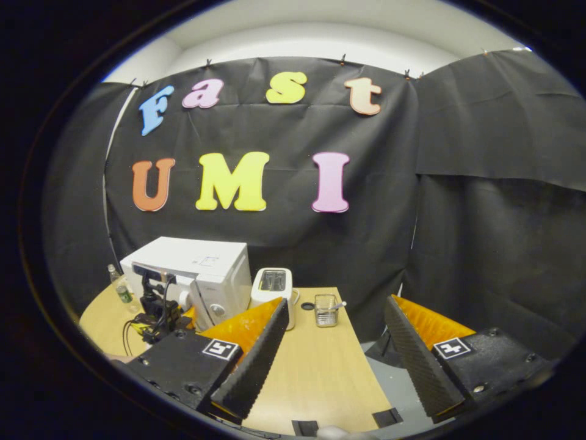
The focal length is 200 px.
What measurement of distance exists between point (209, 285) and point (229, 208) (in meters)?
0.541

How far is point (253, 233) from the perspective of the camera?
3.137ft

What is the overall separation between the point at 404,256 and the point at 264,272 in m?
0.791

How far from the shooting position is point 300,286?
997mm

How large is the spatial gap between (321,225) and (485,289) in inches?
32.45

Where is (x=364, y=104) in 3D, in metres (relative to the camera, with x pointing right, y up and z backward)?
(0.353, 0.727, -0.850)

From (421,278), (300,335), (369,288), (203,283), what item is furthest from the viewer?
(369,288)

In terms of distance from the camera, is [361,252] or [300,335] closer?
[300,335]

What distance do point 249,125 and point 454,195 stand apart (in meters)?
1.050

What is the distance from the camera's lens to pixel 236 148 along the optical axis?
899 mm

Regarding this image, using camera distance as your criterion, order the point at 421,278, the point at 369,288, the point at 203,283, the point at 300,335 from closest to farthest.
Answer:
the point at 203,283, the point at 300,335, the point at 421,278, the point at 369,288

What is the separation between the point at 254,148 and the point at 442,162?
91.6 centimetres

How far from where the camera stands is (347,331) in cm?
55.6

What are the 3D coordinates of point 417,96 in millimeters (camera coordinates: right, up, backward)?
(698, 872, -785)

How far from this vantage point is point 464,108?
476 millimetres

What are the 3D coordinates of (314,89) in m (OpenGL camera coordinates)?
(0.074, 0.805, -0.847)

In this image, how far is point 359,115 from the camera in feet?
2.858

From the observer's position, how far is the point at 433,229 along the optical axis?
78.2cm

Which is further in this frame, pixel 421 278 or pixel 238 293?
pixel 421 278

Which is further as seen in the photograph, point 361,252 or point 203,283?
point 361,252

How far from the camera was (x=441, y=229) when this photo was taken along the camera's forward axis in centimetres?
73.1

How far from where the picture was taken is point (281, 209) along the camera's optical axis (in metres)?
0.943

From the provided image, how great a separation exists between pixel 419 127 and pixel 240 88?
1.043 m
